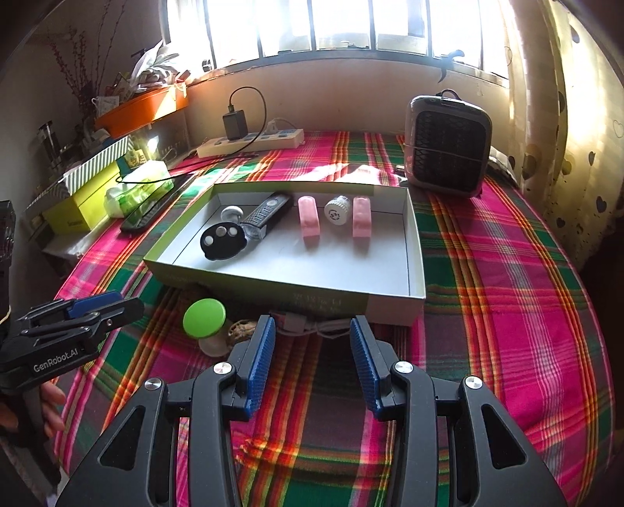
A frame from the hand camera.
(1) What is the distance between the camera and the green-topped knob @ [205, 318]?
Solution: 14.8 cm
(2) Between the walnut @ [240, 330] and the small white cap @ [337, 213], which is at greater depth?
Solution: the small white cap
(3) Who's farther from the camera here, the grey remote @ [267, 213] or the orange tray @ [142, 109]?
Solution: the orange tray
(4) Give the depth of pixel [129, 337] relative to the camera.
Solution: 17.1 cm
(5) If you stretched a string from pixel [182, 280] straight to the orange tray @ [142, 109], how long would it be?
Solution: 48.9 cm
